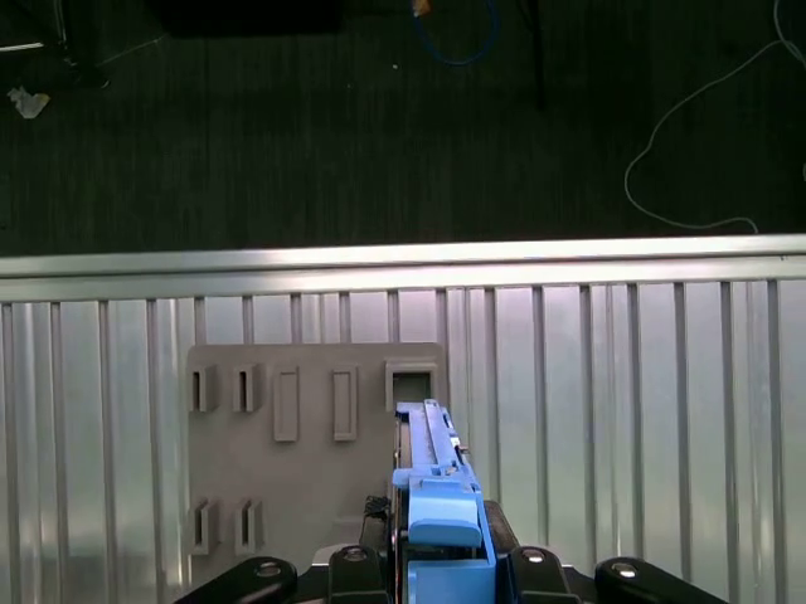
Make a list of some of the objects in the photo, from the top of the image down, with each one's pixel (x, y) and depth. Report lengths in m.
1. blue cable: [426, 40], 1.224 m
2. crumpled white paper: [29, 106], 1.200 m

